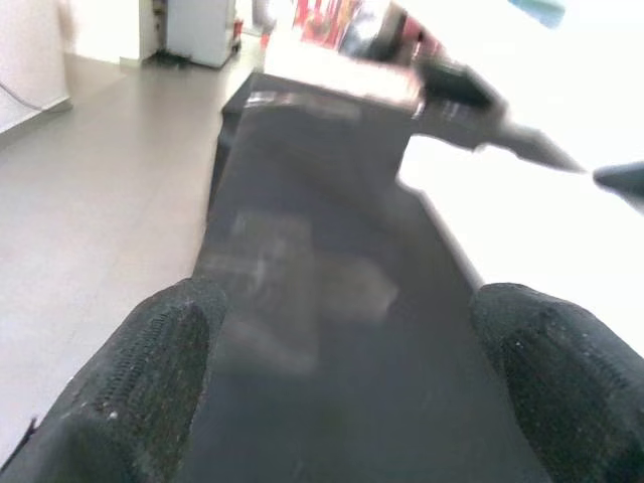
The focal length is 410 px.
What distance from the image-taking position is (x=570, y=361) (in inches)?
2.72

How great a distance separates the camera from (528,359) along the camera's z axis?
3.11 inches

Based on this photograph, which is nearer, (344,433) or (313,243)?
(344,433)

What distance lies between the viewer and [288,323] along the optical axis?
0.818ft

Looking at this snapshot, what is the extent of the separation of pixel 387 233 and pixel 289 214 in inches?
3.50

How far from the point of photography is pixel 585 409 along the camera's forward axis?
66mm

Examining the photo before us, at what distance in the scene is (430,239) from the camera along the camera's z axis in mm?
368

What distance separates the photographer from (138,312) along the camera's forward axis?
76mm

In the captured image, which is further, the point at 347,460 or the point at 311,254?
the point at 311,254

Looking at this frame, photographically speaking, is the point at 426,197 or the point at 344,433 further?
the point at 426,197

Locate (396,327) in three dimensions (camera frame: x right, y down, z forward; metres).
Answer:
(0.046, 0.060, 0.269)

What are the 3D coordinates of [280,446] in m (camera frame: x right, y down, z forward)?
(-0.022, 0.094, 0.181)

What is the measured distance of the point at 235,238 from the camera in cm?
30.8

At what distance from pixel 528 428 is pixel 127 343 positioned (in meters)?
0.077

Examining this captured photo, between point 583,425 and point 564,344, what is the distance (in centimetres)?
1.3

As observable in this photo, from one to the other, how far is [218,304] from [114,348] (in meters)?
0.031

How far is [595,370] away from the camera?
6.4 cm

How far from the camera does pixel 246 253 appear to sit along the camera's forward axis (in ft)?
0.976

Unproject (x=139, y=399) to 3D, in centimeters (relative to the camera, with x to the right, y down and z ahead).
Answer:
(-2.9, 2.5, 6.1)

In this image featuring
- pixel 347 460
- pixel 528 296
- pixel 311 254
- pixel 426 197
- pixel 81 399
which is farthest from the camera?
pixel 426 197

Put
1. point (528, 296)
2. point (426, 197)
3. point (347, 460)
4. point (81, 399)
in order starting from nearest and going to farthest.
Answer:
point (81, 399) → point (528, 296) → point (347, 460) → point (426, 197)

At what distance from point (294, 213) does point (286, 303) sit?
0.366ft
